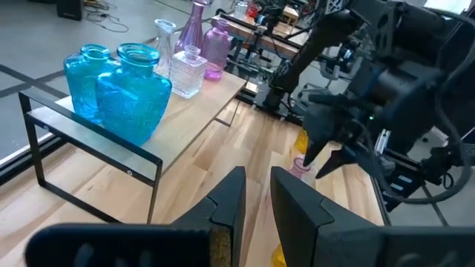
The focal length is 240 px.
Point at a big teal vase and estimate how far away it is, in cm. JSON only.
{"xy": [132, 90], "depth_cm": 27.1}
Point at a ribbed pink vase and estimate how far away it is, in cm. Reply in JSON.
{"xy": [217, 43], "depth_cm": 51.9}
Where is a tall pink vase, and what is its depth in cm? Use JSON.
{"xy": [190, 38], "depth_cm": 54.2}
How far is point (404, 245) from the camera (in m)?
0.04
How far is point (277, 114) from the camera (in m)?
0.83
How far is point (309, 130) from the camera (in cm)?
38.5
